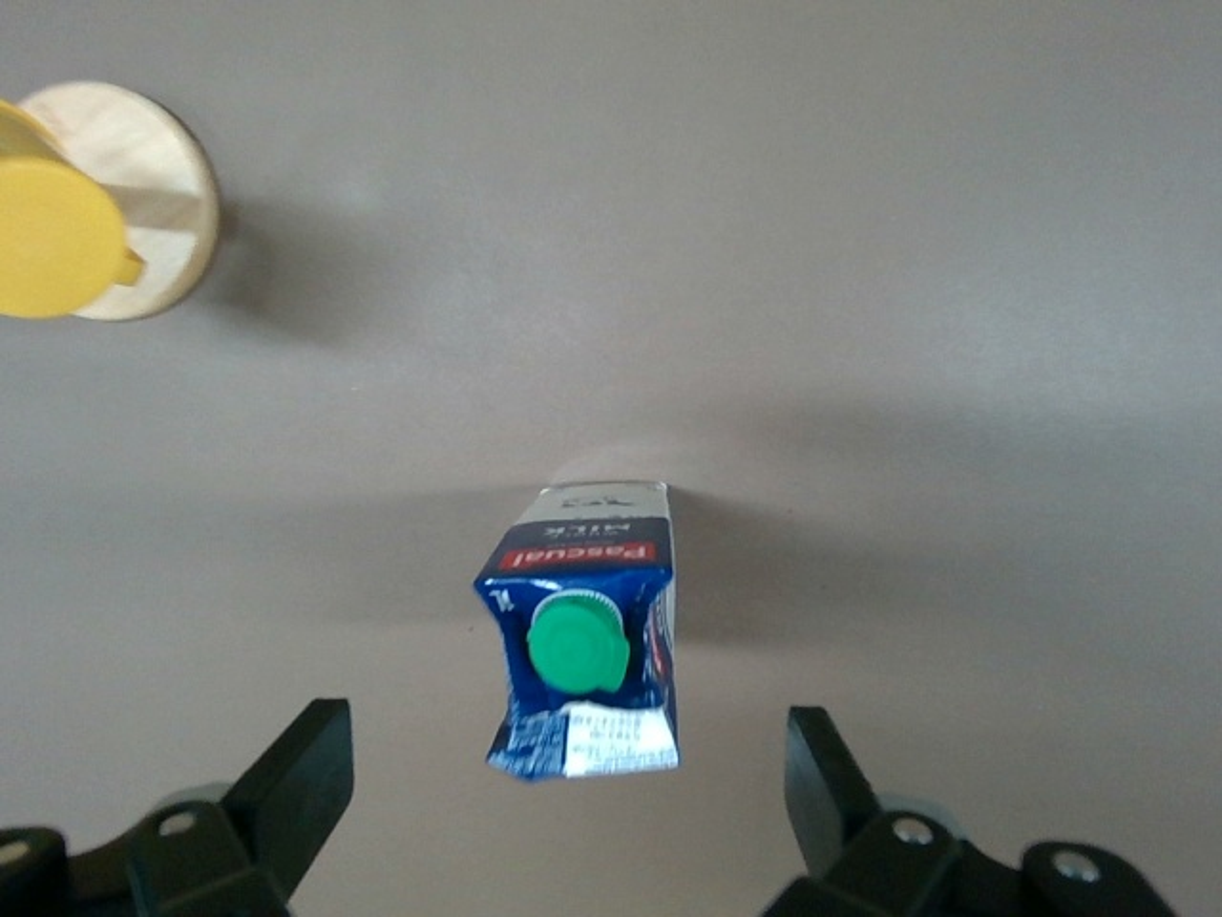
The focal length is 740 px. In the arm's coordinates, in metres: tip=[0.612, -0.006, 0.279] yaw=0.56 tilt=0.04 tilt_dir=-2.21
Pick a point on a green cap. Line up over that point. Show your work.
Green cap: at (579, 644)
Where the gripper would land: (594, 629)
Offset right in the image ≈ -0.005 m
Offset up in the image ≈ -0.005 m
Image right, in the arm's axes = (cos(yaw), sin(yaw)) = (cos(0.56), sin(0.56)) = (0.847, 0.531)
Image up, in the arm's axes = (-sin(yaw), cos(yaw)) = (-0.531, 0.847)
Move = offset right · image right + offset up · image up = -0.005 · (0.847, 0.531) + (-0.005) · (-0.531, 0.847) = (-0.002, -0.007) m
Goal = tip + move = (0.612, -0.006) + (-0.002, -0.007) = (0.610, -0.013) m
Distance to move = √((-0.002)² + (-0.007)²) = 0.007 m
Lined up to begin with (within 0.02 m)? 0.007 < 0.02, so yes
